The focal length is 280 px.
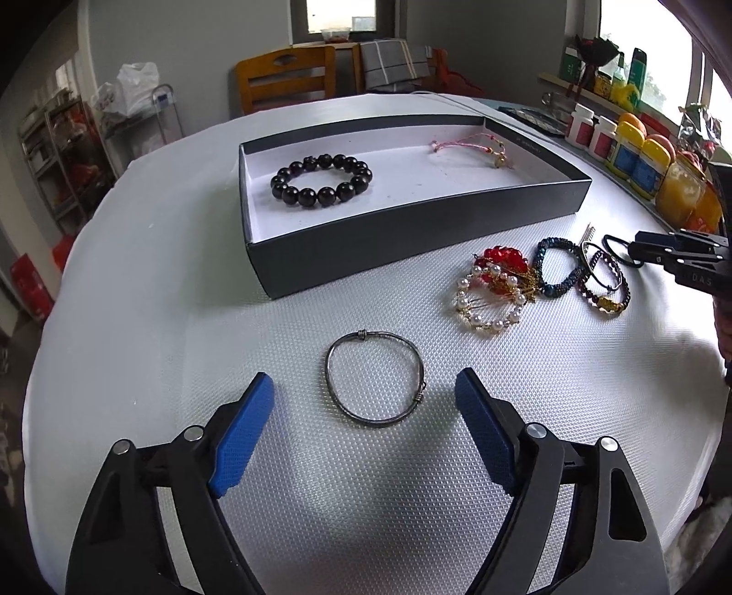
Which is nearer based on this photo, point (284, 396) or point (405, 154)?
point (284, 396)

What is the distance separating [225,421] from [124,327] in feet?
0.47

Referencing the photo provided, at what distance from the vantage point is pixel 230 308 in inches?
5.94

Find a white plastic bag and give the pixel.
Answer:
[131, 94]

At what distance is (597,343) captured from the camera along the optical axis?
130mm

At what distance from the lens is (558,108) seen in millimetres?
532

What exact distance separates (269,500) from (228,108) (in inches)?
54.00

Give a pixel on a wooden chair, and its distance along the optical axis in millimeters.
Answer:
(285, 83), 880 millimeters

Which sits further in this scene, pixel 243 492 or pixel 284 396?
pixel 284 396

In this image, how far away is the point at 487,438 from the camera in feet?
0.25

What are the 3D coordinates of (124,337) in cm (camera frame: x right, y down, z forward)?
(-16.4, 2.3, 13.8)

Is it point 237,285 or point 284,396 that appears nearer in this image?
point 284,396

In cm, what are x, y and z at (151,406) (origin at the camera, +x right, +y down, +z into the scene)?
(-11.6, 5.6, 11.2)

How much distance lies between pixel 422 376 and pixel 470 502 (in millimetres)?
63

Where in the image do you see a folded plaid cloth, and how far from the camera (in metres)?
(393, 60), 0.853 metres

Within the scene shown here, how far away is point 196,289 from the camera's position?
0.16 meters

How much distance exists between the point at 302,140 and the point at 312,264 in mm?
171

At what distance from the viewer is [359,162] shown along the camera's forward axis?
0.23 meters

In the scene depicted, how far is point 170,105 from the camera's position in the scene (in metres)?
0.71

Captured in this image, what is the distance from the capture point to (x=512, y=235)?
19.0 centimetres
